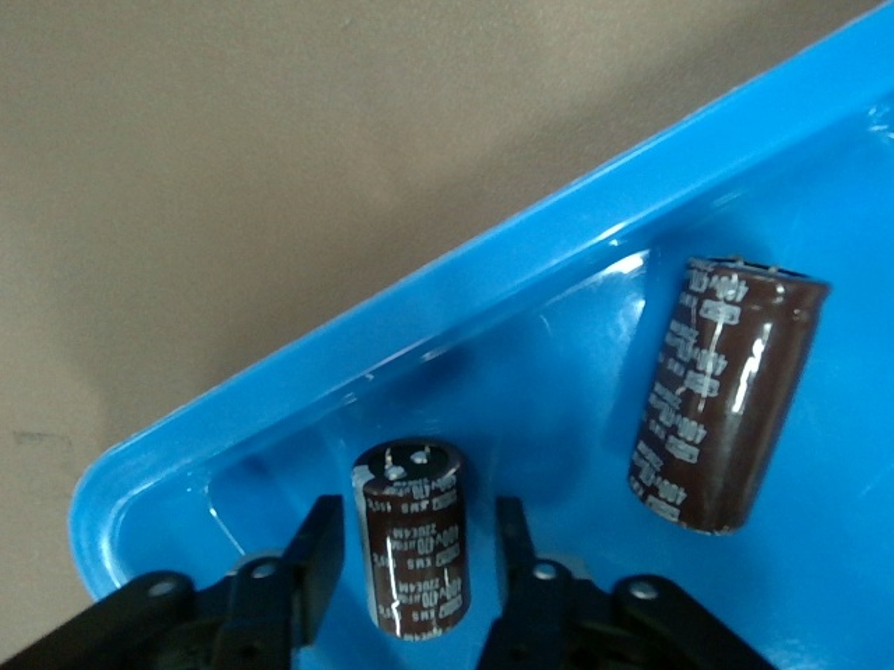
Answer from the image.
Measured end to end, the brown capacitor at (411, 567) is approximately 5.2 centimetres.
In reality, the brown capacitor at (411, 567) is 2.6 centimetres wide.
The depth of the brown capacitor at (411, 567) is 13.5 centimetres.
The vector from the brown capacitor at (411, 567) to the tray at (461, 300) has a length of 7.0 centimetres.
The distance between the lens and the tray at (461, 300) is 11.2 centimetres.
